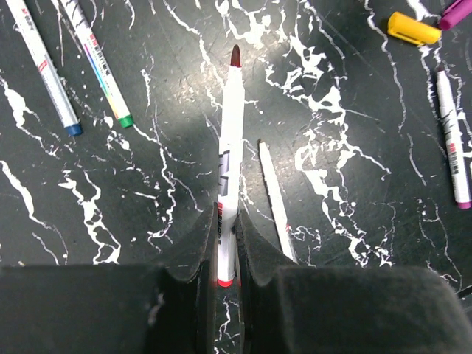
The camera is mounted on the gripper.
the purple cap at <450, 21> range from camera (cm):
22.6
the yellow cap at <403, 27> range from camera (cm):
22.3
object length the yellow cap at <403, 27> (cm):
4.2
